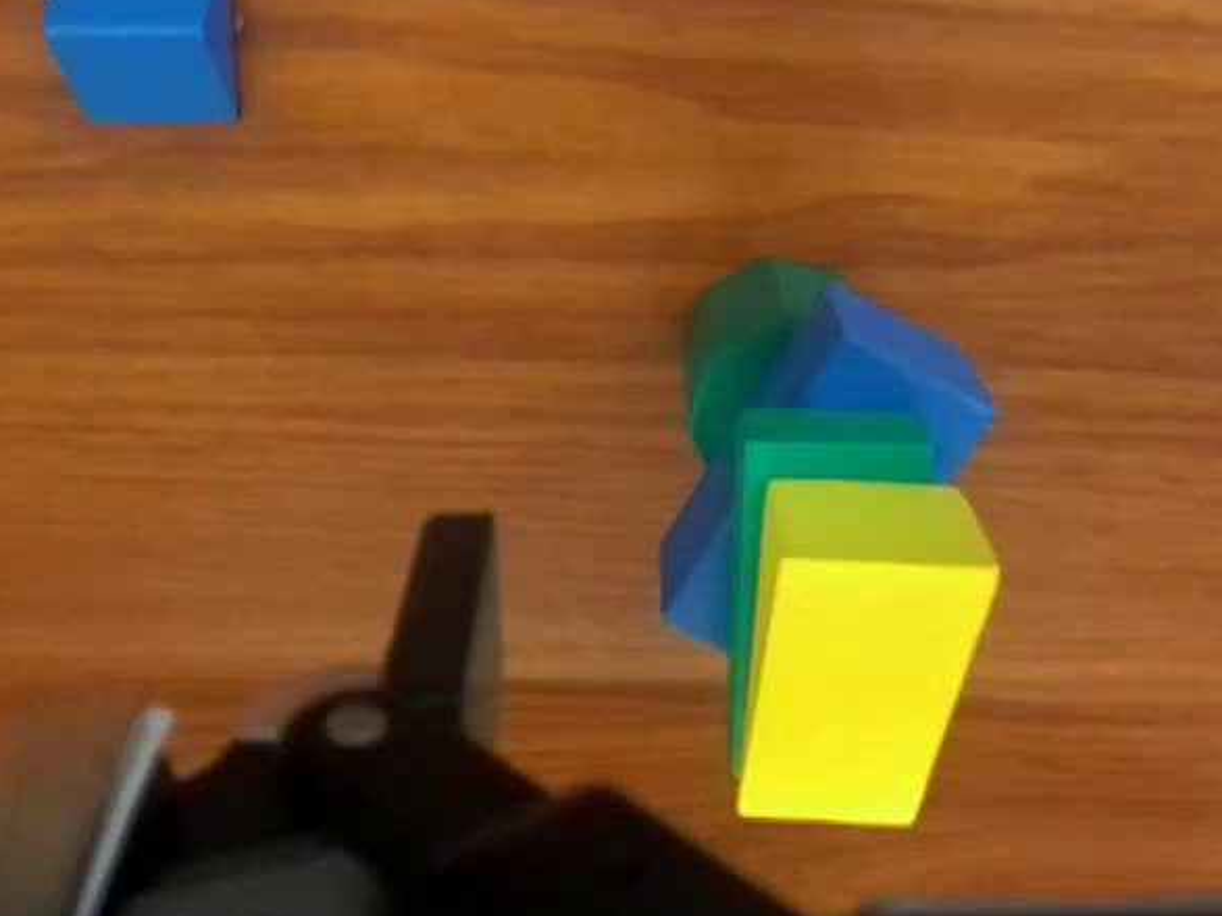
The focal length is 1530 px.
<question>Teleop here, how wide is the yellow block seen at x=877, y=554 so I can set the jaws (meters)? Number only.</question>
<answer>0.032</answer>
